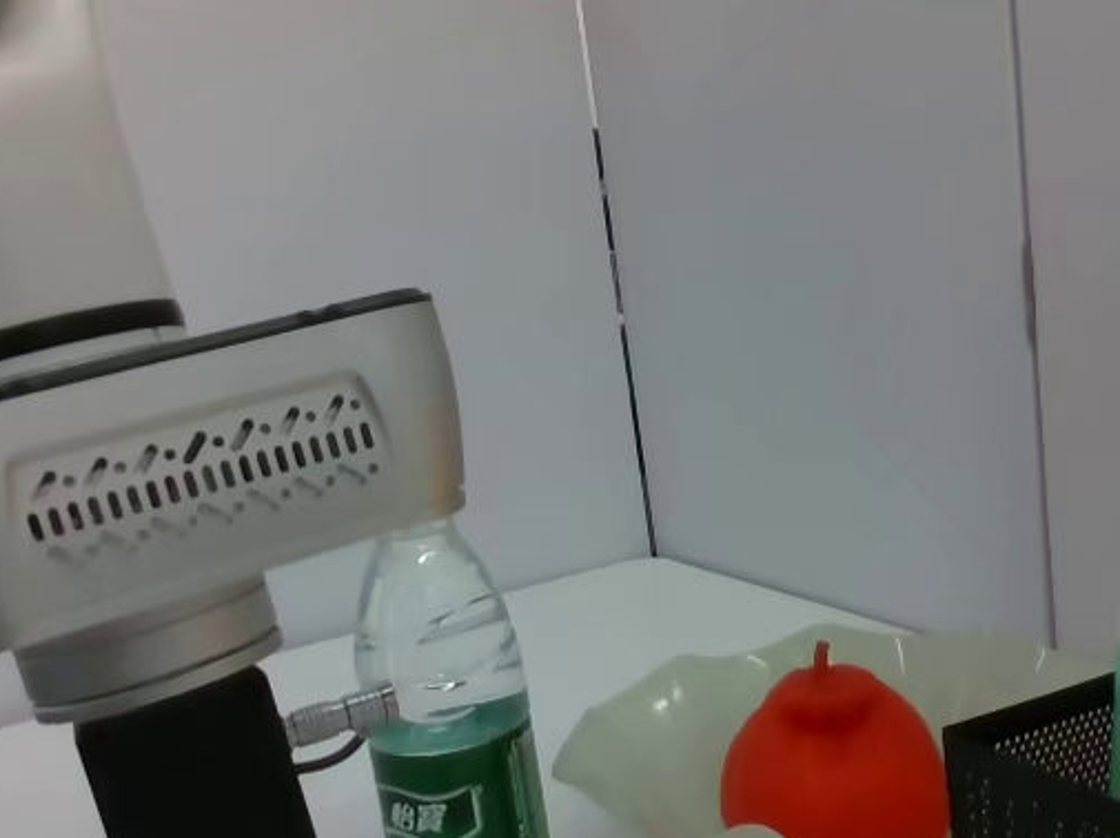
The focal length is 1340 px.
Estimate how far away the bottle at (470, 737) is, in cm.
47.2
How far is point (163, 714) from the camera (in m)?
0.271
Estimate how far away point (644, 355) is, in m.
0.975
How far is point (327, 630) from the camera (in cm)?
93.1
